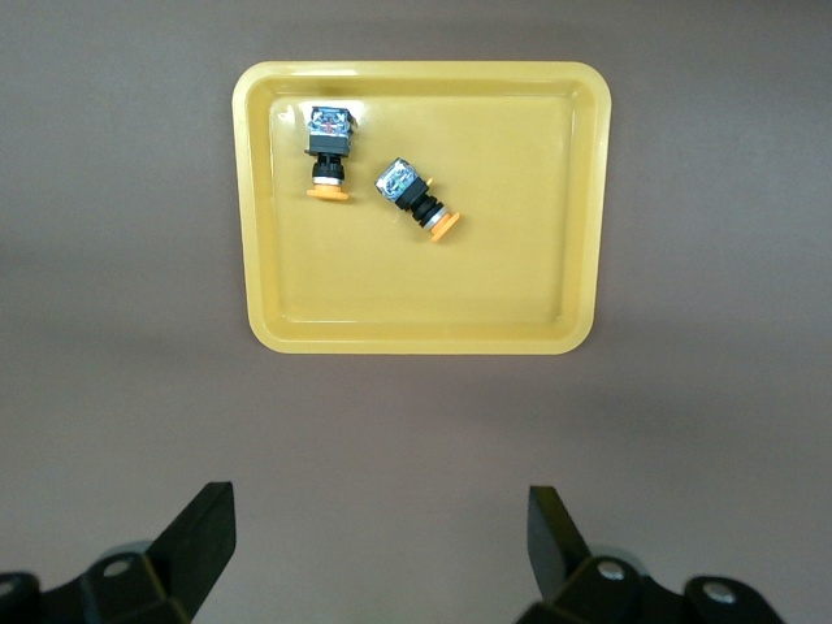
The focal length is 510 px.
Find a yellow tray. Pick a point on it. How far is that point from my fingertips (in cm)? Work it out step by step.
Where the fingertips would meet: at (386, 497), depth ≈ 16.4 cm
Yellow tray: at (416, 286), depth ≈ 50.7 cm
Ahead = object depth - fingertip depth = 50.7 - 16.4 = 34.3 cm
Right of the fingertips ≈ 0.8 cm
Down from the fingertips ≈ -8.7 cm
Distance = sqrt(ahead^2 + right^2 + down^2) = sqrt(34.3^2 + 0.8^2 + (-8.7)^2) = 35.4 cm
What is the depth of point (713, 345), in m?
0.52
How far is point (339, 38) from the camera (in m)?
0.45
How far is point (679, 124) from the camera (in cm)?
46.5
